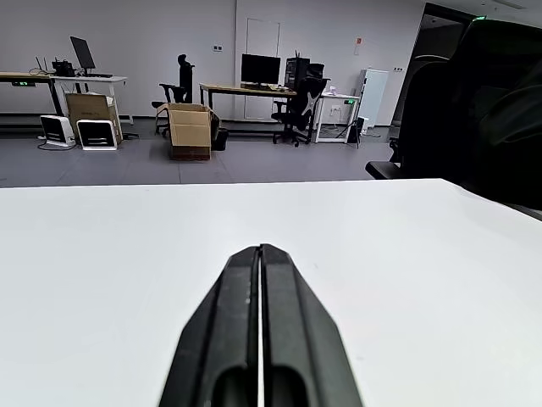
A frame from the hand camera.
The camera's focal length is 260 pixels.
The spot at pixel 158,271 lies at roughly 23.3 cm from the camera.
Out of the spot at pixel 145,303 and the spot at pixel 296,288, the one further from the camera is the spot at pixel 145,303.
Along the camera's viewing axis, the spot at pixel 153,257 is 24.9 cm out.
From the viewpoint, the spot at pixel 110,306 is farther than the spot at pixel 273,301 by approximately 13.1 cm.
As the crow flies, the spot at pixel 296,288 to the spot at pixel 158,271 is 19.7 cm.
distance from the spot at pixel 273,301 to the spot at pixel 105,281 is roughly 20.8 cm
Between the spot at pixel 145,303 and the spot at pixel 110,306, the distance is 2.4 cm.
Measured from the camera, the spot at pixel 105,281 is 21.7 cm away.
